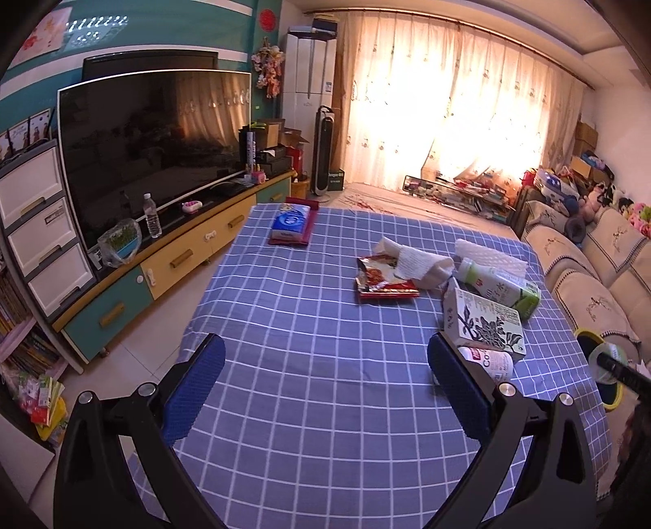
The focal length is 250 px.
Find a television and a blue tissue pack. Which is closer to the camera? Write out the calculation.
Television: at (161, 133), depth ≈ 106.7 cm
Blue tissue pack: at (290, 223), depth ≈ 41.6 cm
Depths: 41.6 < 106.7
Closer to the camera: blue tissue pack
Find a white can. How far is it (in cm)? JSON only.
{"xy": [496, 362], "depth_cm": 19.5}
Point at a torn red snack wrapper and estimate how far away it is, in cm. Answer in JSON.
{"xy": [376, 280], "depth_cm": 32.4}
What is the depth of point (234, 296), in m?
0.307
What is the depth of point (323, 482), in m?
0.147
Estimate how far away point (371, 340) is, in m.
0.272
